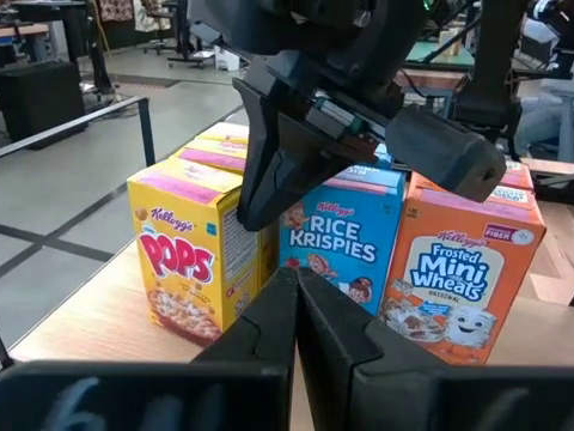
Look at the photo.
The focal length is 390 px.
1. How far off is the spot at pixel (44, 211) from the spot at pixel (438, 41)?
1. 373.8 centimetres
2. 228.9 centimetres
2
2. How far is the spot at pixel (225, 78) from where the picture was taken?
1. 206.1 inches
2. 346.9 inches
1
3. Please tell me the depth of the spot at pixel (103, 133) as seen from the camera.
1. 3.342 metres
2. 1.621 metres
1
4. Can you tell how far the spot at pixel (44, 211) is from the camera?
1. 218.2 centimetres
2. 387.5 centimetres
1
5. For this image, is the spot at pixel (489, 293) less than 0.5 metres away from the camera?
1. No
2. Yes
2
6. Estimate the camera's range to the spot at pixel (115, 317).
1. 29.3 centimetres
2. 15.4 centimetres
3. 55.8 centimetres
1
